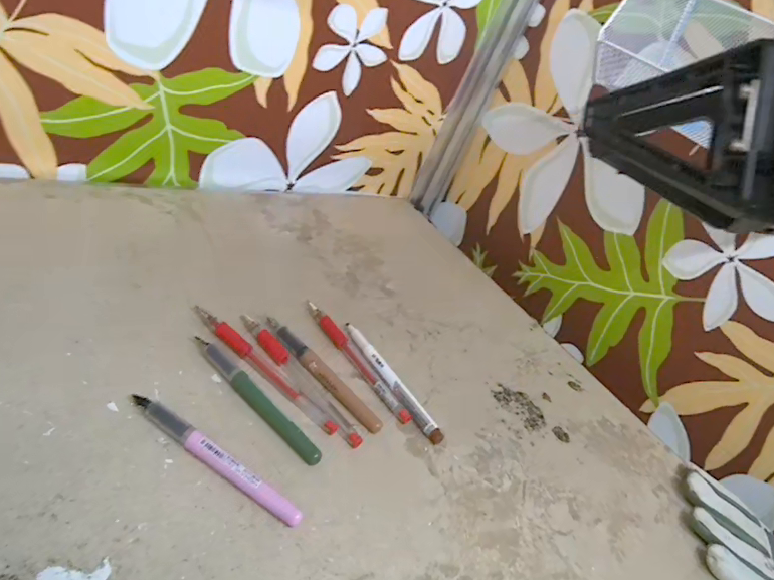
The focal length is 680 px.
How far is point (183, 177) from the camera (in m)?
0.67
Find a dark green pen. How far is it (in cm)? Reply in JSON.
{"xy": [283, 426], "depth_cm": 44.2}
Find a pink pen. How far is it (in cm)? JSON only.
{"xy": [223, 463], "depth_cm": 39.2}
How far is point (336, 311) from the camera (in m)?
0.60
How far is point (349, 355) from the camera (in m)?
0.55
